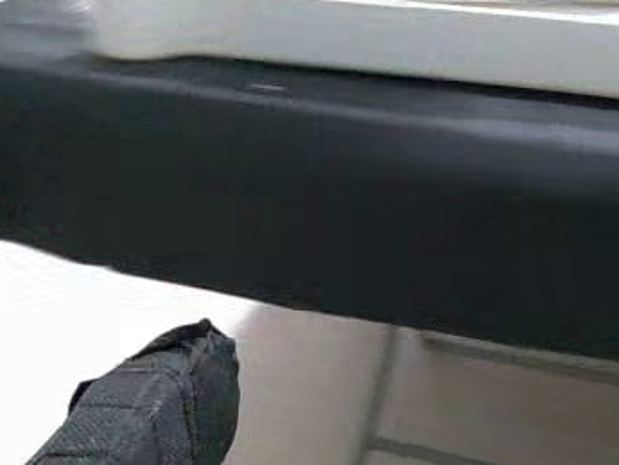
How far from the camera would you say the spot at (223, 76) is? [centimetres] 37.7cm
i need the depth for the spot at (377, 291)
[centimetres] 33.5cm
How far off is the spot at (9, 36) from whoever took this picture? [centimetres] 45.0cm
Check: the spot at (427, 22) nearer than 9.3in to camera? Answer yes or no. No
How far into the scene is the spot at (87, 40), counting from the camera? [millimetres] 441mm
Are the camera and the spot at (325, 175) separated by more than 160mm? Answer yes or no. Yes
